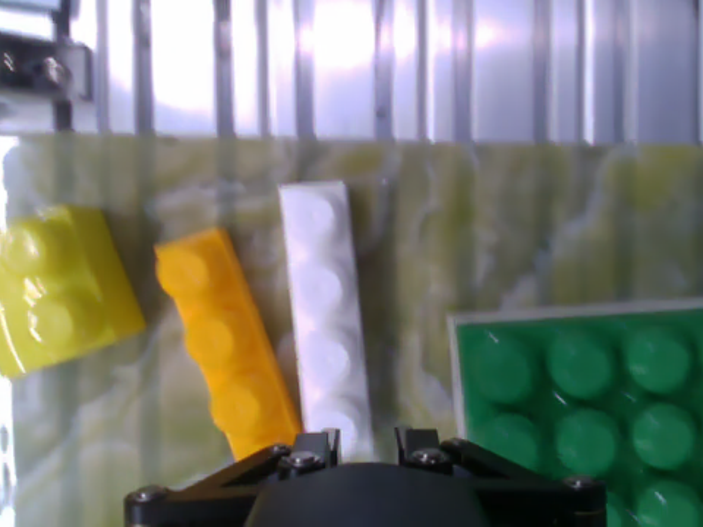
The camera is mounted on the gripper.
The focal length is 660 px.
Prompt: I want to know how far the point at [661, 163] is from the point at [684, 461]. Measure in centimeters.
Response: 14.4 centimeters

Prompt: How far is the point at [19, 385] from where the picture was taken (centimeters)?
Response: 33.6 centimeters

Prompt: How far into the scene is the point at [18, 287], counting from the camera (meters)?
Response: 0.293 meters

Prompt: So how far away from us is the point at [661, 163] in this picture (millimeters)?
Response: 325 millimeters

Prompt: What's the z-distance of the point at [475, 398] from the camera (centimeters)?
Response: 27.9 centimeters

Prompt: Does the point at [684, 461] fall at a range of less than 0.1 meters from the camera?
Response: no

